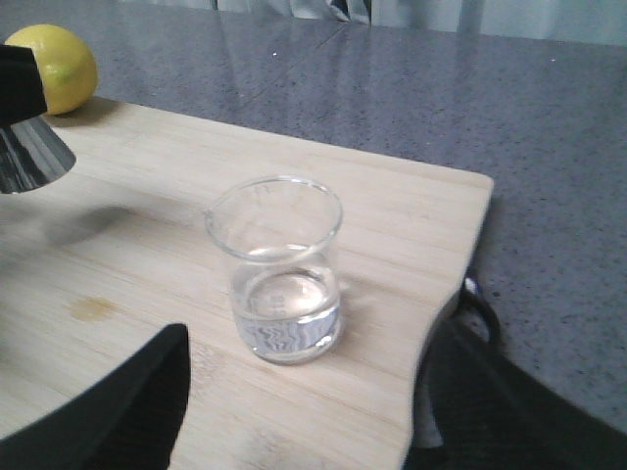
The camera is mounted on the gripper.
- the point at x=383, y=139 or the point at x=594, y=407 nearer camera: The point at x=594, y=407.
- the point at x=27, y=189 distance to camera: 0.236 m.
- farther of the point at x=214, y=52 and the point at x=489, y=247: The point at x=214, y=52.
- depth to the point at x=291, y=424: 0.178 m.
- the point at x=171, y=48 z-depth: 0.555 m.
